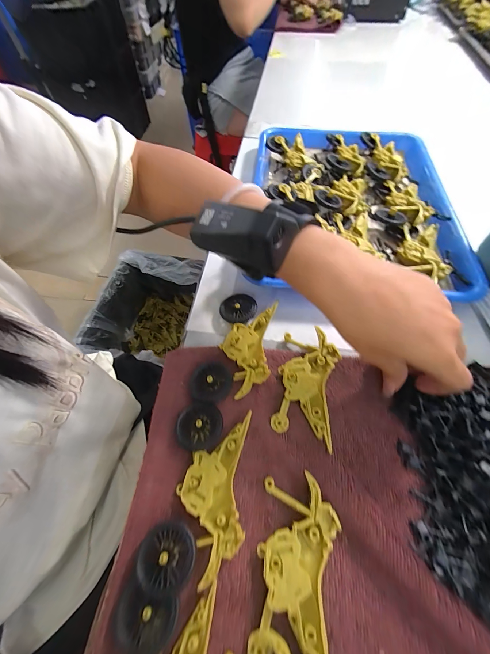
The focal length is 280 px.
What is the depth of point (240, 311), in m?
0.284
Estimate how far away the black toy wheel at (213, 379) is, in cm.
24.1
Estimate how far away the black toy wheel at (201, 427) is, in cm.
22.3
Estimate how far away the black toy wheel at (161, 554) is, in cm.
17.7
